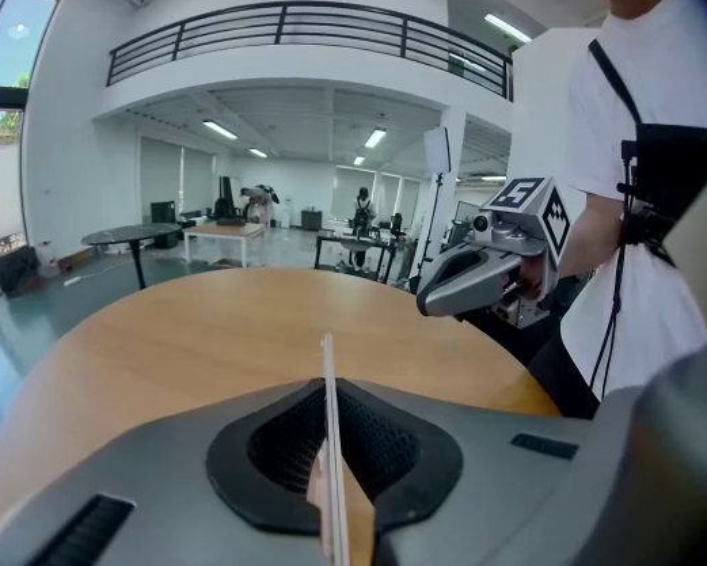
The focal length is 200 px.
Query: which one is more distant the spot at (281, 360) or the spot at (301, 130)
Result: The spot at (301, 130).
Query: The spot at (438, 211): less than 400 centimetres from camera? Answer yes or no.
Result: Yes.
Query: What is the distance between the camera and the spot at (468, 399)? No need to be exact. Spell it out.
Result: Thirty centimetres.
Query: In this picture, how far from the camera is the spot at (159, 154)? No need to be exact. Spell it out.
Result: Two hundred eighty-six centimetres.
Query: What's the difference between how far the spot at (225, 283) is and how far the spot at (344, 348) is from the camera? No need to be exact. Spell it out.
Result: Twelve centimetres.
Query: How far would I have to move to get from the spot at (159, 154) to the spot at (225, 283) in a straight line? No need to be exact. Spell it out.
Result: Five hundred thirty-five centimetres.
